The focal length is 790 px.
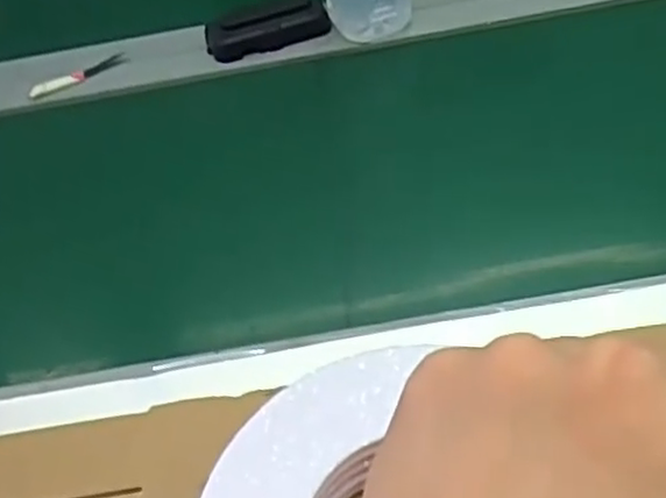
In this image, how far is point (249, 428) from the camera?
36.1 centimetres

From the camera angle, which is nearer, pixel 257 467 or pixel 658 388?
pixel 658 388

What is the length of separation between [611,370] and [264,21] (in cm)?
56.2

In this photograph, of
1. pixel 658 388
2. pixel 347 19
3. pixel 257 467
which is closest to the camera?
pixel 658 388

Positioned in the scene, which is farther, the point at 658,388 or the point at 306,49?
the point at 306,49

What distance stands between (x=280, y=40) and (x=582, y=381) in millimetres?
564

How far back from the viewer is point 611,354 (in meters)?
0.164

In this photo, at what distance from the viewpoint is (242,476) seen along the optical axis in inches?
13.68

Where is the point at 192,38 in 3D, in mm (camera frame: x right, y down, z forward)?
(-125, -187, 702)

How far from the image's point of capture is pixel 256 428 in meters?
0.360

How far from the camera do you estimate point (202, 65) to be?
0.673 metres

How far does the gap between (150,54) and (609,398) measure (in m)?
0.611

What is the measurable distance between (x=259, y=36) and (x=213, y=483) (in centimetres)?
43.4

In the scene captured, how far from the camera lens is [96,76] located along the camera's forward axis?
0.678 meters

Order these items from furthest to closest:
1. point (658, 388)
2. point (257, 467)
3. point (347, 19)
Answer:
point (347, 19)
point (257, 467)
point (658, 388)

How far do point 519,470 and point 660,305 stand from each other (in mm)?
315

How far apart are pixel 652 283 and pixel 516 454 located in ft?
1.084

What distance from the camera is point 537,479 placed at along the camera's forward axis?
0.159 metres

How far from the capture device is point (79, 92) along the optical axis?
658 mm

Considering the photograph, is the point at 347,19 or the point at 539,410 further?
the point at 347,19

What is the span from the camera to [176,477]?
1.338ft

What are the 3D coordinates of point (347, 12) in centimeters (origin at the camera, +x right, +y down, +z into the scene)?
(1.2, -19.7, 65.9)

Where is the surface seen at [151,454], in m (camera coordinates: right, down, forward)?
(-0.096, 0.109, 0.419)
